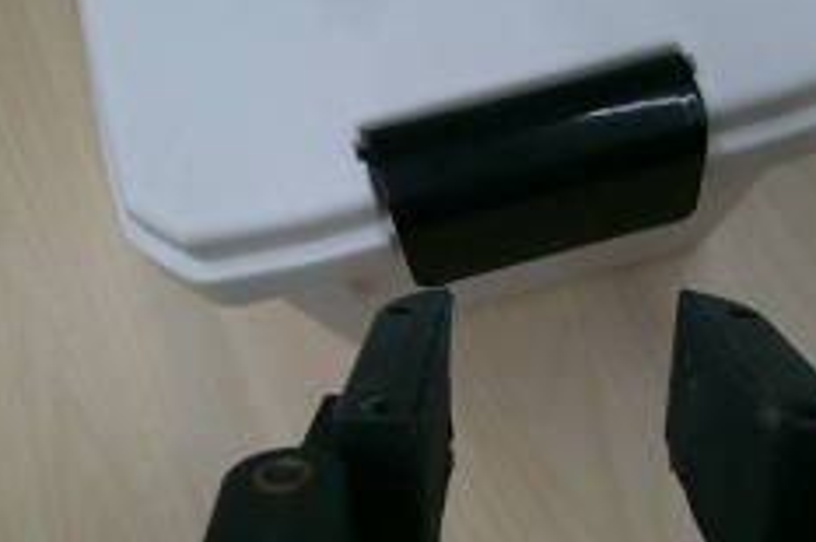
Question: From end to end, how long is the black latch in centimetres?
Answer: Estimated 6.6 cm.

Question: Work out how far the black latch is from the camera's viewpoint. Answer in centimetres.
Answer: About 15.5 cm from the camera.

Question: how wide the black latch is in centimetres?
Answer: About 3.7 cm, judging by the image.

